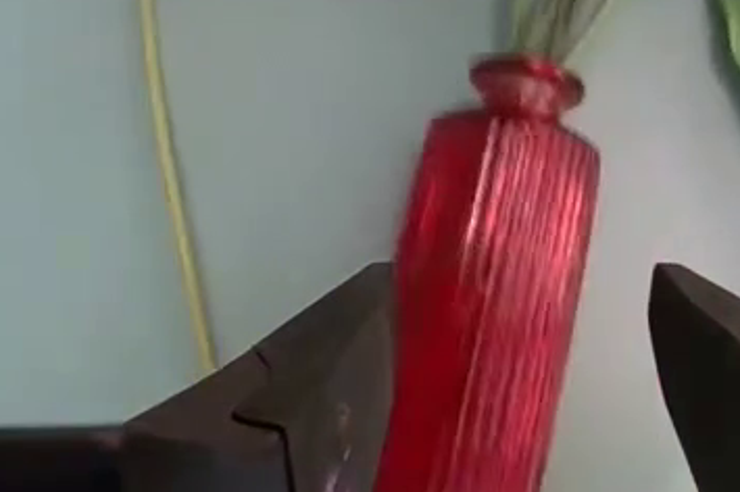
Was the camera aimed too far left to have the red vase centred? yes
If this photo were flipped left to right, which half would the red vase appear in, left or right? left
